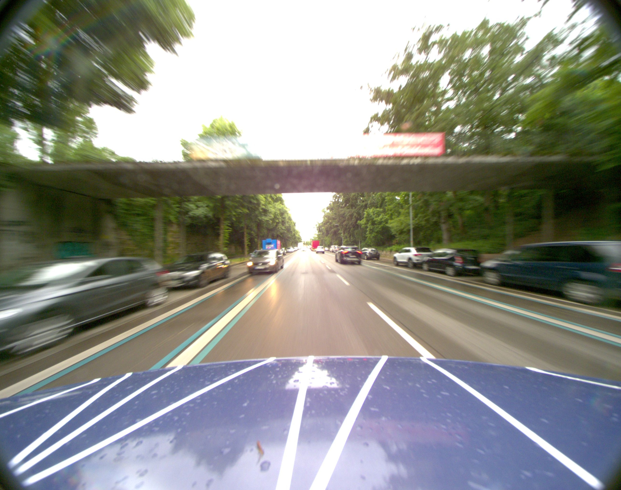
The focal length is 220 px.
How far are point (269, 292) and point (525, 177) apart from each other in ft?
43.3

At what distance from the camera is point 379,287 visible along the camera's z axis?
8.66 metres

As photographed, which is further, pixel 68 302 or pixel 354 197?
pixel 354 197

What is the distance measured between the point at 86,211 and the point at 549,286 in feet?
67.9

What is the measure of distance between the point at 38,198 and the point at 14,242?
223 centimetres

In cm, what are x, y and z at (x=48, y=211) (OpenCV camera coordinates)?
(-1240, -169, 1029)

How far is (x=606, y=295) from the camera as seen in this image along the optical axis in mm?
5431

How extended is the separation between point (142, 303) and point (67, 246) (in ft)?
33.1

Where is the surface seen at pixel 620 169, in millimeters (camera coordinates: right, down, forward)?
(14198, -3593, 10020)

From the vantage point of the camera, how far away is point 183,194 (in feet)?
39.6

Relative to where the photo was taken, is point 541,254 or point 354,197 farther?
point 354,197

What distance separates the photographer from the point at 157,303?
605cm

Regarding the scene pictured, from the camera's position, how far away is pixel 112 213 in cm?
1391

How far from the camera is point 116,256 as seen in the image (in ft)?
46.8

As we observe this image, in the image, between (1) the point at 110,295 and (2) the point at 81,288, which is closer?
(2) the point at 81,288

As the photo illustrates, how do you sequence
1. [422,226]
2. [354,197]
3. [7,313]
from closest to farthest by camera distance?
[7,313], [422,226], [354,197]

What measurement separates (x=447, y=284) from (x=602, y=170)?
774cm

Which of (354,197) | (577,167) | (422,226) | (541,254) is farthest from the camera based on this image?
(354,197)

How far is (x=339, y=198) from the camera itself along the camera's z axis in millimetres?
45484

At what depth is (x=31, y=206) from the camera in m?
9.90

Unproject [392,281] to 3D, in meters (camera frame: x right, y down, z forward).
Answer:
(3.76, 1.62, 10.21)

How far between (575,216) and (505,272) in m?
11.0

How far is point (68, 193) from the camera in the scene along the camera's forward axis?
1125 cm
